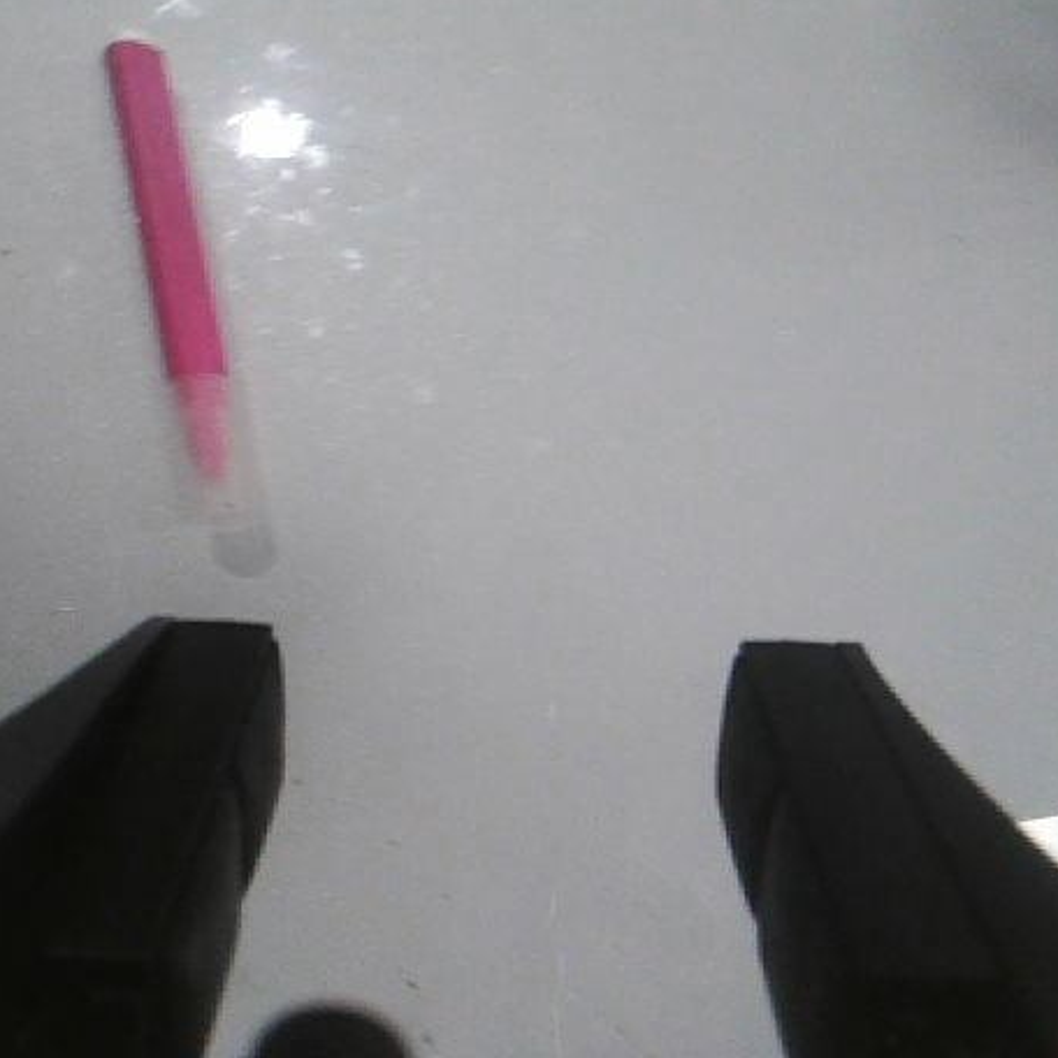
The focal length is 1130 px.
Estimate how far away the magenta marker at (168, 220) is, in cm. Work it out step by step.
Real size ≈ 12.8 cm
Opposite edges: (132, 40), (228, 518)
Size in pixels = √((228 - 132)² + (518 - 40)²) = 488 px
Distance from the camera = focal length × real size / size in pixels = 1130 × 12.8 / 488 = 29.6 cm
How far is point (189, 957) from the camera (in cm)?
8.1
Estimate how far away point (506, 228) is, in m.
0.307
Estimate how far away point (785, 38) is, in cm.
32.1
